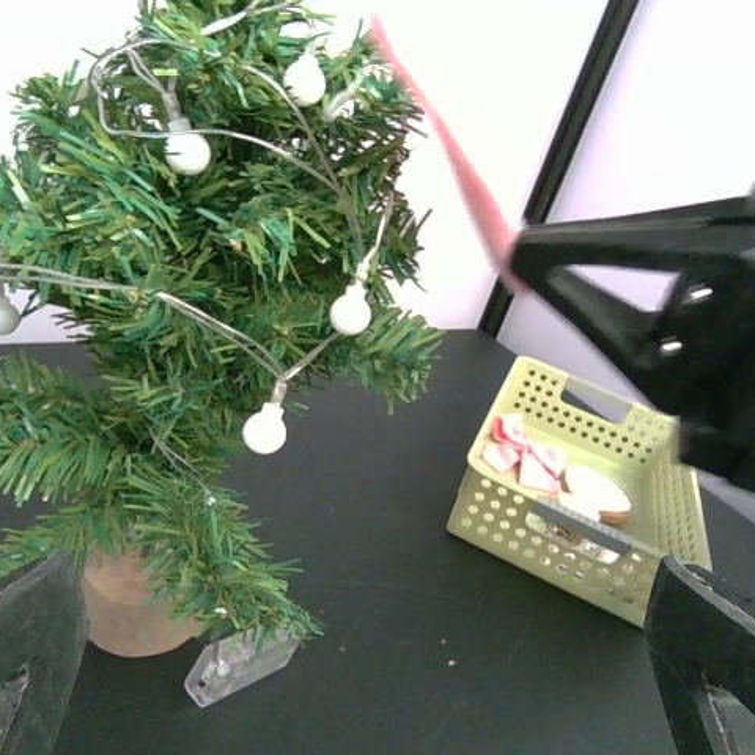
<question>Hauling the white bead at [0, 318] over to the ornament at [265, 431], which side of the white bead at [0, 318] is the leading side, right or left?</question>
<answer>right</answer>
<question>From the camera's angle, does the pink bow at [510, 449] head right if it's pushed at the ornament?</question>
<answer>no</answer>
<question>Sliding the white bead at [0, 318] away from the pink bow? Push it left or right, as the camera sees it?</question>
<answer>left</answer>
